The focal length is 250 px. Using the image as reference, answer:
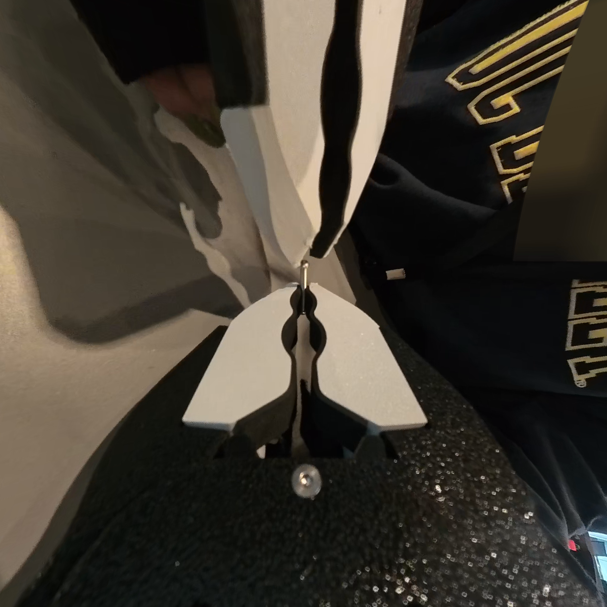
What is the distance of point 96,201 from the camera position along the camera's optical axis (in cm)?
9.1

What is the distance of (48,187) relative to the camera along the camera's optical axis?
0.268 ft

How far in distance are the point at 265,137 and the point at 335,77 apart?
43mm

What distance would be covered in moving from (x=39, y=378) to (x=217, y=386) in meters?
0.050

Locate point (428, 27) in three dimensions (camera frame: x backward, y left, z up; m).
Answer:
(-0.191, -0.094, 0.207)

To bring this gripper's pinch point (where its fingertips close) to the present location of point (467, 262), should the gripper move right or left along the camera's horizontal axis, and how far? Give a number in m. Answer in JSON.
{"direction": "right", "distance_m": 0.111}

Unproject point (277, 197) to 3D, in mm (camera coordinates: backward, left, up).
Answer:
(-75, 8, 31)

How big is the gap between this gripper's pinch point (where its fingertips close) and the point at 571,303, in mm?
176

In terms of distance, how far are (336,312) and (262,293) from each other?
5.2cm

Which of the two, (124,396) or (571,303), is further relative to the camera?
(571,303)

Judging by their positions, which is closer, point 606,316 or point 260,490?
point 260,490

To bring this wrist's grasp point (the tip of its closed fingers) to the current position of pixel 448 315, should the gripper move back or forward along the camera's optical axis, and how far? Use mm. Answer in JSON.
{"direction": "forward", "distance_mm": 51}

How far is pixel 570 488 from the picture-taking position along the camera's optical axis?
18.6cm

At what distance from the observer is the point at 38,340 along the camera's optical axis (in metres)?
0.073

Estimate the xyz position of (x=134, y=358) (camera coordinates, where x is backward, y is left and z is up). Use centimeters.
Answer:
(-9.0, 5.9, -1.9)

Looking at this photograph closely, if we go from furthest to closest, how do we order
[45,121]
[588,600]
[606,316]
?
[606,316] → [45,121] → [588,600]

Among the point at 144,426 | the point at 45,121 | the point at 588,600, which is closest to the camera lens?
the point at 588,600

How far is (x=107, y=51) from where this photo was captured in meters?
0.069

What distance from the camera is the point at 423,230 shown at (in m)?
0.183

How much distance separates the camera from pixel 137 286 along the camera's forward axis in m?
0.095

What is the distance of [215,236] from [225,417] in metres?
0.090

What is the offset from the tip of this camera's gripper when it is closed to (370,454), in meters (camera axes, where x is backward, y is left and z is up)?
(0.087, -0.014, -0.043)

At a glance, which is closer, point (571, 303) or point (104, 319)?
point (104, 319)

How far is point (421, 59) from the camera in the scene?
18.7 centimetres

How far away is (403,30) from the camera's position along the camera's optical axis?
8.7 centimetres

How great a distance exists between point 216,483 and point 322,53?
10.2 centimetres

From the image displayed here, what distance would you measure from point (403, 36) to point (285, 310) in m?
0.105
